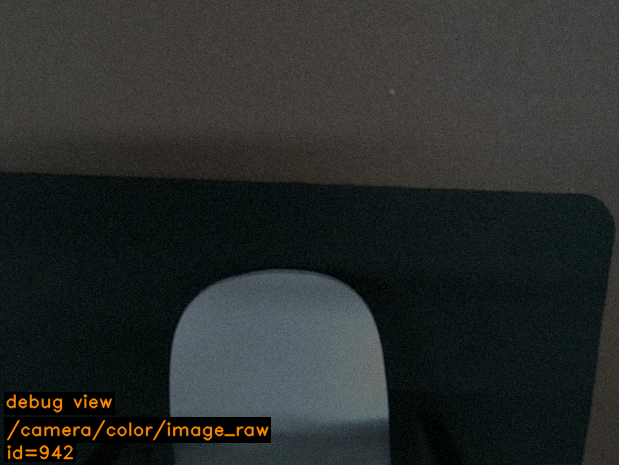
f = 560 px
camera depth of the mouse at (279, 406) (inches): 5.8
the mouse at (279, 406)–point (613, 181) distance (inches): 4.2
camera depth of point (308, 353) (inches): 5.8
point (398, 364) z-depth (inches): 6.3
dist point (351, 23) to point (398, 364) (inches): 3.7
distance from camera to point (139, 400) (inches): 6.5
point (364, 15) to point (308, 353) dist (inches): 3.5
